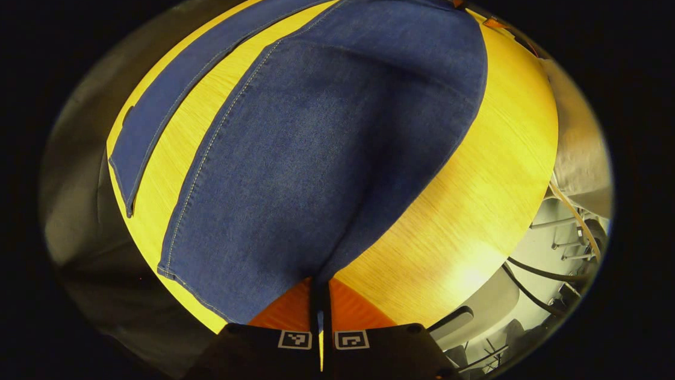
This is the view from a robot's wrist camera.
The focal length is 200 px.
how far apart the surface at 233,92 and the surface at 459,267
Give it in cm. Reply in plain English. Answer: Straight-line distance, the surface at 233,92 to the surface at 459,267: 23.6 centimetres.
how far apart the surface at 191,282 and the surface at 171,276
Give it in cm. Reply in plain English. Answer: Straight-line distance, the surface at 191,282 to the surface at 171,276: 3.7 centimetres.
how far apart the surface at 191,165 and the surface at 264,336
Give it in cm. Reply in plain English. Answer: Straight-line distance, the surface at 191,165 to the surface at 264,336: 15.7 centimetres.
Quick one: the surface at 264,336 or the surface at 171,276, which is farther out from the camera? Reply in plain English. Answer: From the camera's viewpoint, the farther of the surface at 171,276 and the surface at 264,336 is the surface at 171,276.
